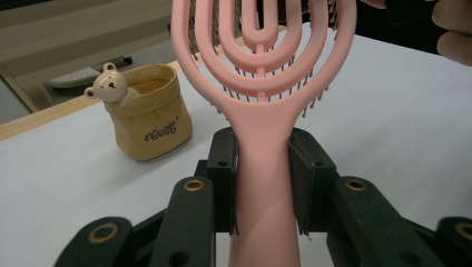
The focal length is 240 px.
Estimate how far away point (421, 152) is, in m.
0.233
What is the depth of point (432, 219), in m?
0.184
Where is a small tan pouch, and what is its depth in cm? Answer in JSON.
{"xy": [153, 121], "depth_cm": 23.7}
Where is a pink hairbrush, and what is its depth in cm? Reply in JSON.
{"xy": [261, 118], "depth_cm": 8.3}
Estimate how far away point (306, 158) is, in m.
0.073
